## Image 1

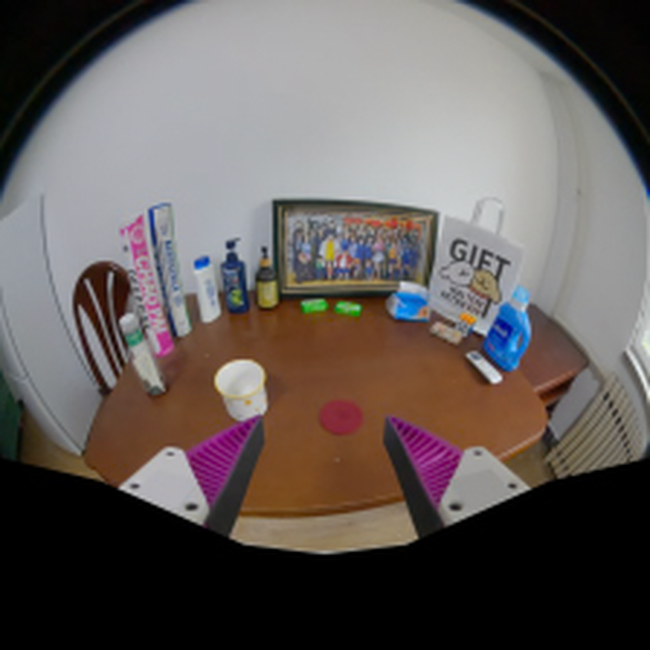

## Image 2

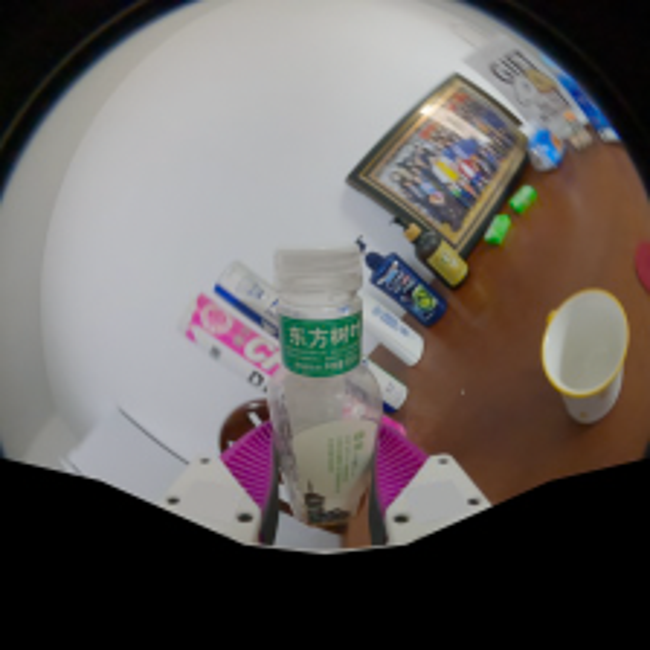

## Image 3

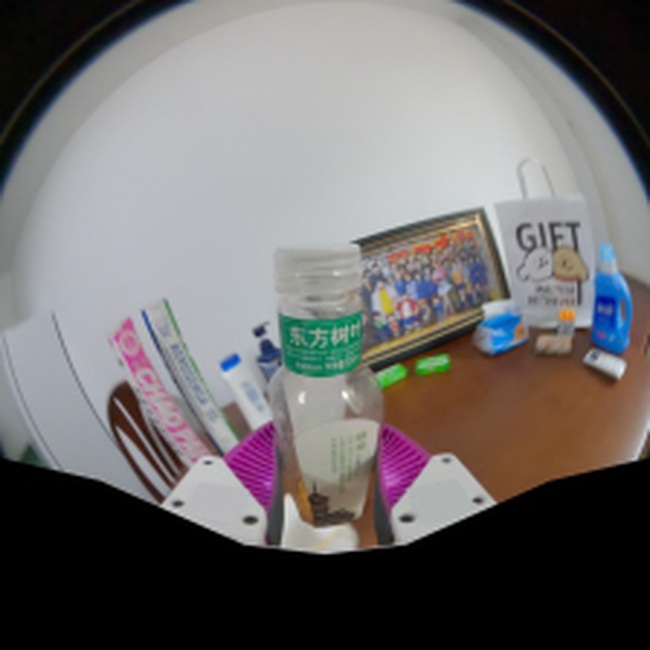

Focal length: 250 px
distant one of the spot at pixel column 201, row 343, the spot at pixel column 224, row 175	The spot at pixel column 201, row 343
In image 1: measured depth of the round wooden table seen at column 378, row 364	62.8 cm
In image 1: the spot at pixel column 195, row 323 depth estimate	73.6 cm
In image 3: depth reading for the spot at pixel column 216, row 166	60.0 cm
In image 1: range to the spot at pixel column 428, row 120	65.6 cm
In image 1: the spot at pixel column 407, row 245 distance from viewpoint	87.6 cm
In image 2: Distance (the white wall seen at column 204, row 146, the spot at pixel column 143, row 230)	32.6 cm
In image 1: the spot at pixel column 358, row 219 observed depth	81.3 cm
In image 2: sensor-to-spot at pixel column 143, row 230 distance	60.9 cm
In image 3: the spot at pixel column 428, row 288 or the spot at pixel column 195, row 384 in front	The spot at pixel column 195, row 384
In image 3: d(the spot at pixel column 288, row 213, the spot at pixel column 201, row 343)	47.9 cm
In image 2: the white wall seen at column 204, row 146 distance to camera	53.3 cm
